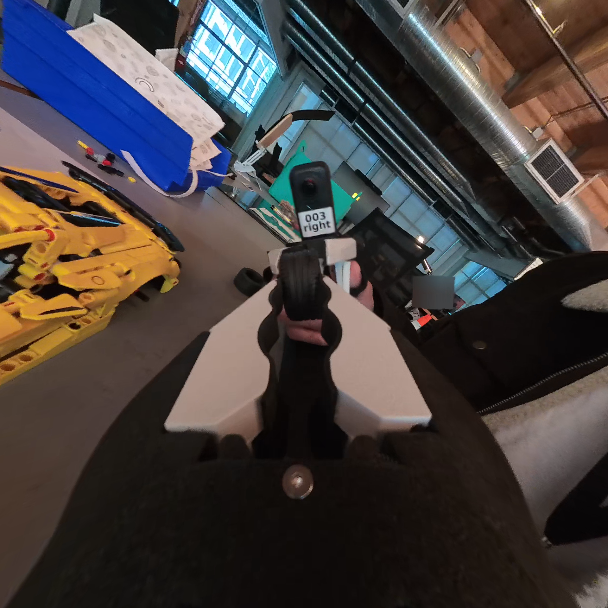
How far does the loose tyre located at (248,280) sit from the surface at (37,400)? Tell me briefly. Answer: It's about 23.7 centimetres.
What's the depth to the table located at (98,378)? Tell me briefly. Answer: Roughly 15.4 centimetres from the viewpoint.
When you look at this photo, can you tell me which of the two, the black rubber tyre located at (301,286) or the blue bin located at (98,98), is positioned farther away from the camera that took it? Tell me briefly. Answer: Probably the blue bin.
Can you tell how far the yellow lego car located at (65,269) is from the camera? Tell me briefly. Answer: 13.7 centimetres from the camera.
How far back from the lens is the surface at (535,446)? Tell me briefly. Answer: Roughly 23.1 centimetres from the viewpoint.
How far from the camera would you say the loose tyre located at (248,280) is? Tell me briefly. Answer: 34.3 centimetres from the camera.
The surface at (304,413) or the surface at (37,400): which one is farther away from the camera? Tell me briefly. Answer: The surface at (304,413) is deeper.
